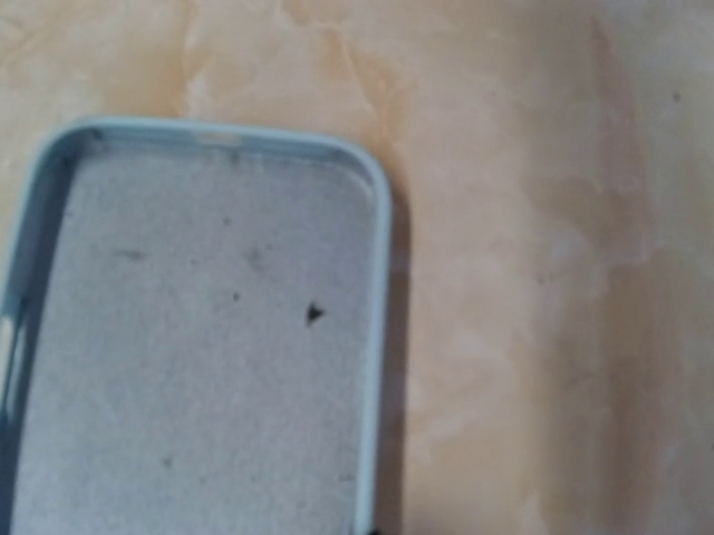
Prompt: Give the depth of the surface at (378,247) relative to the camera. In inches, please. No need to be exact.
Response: 5 in from the camera.

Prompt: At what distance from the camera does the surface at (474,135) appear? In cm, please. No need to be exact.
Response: The depth is 13 cm.

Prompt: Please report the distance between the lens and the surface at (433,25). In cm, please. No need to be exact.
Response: The surface at (433,25) sits about 14 cm away.

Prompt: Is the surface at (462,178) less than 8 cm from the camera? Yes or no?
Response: No

